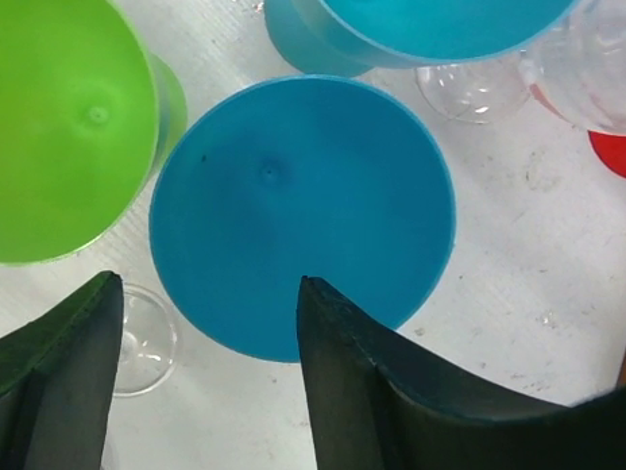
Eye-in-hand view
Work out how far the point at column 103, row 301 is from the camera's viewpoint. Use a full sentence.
The estimated depth of the point at column 103, row 301 from the camera is 11.6cm.
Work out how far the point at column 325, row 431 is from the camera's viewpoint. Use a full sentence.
The estimated depth of the point at column 325, row 431 from the camera is 11.0cm.
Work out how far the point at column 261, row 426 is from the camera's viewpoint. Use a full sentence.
The estimated depth of the point at column 261, row 426 from the camera is 35.6cm.
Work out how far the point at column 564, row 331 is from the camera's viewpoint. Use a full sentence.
The estimated depth of the point at column 564, row 331 from the camera is 37.0cm.
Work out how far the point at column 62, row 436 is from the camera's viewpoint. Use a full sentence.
The estimated depth of the point at column 62, row 436 from the camera is 8.6cm.
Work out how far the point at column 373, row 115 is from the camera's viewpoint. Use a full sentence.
The estimated depth of the point at column 373, row 115 from the camera is 16.7cm.
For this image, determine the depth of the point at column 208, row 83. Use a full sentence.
The range from the camera to the point at column 208, row 83 is 30.9cm.
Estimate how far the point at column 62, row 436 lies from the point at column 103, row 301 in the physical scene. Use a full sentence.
The point at column 103, row 301 and the point at column 62, row 436 sit about 3.5cm from each other.
